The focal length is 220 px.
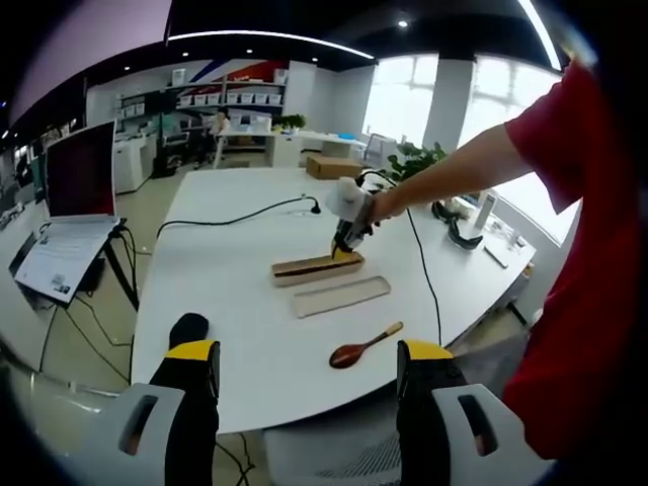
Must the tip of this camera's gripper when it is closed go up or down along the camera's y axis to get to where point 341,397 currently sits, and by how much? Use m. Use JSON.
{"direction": "down", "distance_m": 0.188}

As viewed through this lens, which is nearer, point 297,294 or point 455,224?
point 297,294

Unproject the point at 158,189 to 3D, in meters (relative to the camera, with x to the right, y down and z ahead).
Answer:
(-2.449, -0.845, 2.520)

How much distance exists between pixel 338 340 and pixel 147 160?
428.9 cm

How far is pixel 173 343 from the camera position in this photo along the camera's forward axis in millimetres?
259

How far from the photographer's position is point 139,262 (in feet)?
4.493

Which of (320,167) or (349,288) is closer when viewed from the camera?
(349,288)

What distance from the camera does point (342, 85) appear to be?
14.687 feet

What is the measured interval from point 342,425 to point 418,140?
3676mm

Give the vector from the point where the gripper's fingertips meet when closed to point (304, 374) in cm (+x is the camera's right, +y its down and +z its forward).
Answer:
(-2.1, 15.7, 17.6)

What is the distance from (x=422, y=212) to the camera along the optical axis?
1.005 meters

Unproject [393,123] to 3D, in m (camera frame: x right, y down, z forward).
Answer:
(1.375, -2.259, 3.332)

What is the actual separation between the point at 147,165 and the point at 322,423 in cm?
436.2

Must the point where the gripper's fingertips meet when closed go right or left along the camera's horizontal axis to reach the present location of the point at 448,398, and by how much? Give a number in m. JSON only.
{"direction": "right", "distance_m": 0.049}

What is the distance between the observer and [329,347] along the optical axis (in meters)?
0.349

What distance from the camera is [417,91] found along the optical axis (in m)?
2.639

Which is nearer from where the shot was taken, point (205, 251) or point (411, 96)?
point (205, 251)

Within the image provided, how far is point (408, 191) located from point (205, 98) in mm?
5702

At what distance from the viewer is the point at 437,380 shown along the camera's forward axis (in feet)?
0.216

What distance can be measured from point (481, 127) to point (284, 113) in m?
4.518

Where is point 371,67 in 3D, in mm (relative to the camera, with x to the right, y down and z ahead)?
(1165, -3976, 3456)

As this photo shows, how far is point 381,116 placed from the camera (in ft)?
11.750

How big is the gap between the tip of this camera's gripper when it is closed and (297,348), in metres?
0.252

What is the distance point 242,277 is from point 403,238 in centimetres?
55.4

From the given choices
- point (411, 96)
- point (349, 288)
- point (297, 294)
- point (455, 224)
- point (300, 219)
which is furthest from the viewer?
point (411, 96)

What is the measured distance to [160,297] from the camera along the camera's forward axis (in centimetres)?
35.3

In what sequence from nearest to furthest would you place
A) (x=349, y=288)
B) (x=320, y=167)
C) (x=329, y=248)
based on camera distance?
(x=349, y=288), (x=329, y=248), (x=320, y=167)
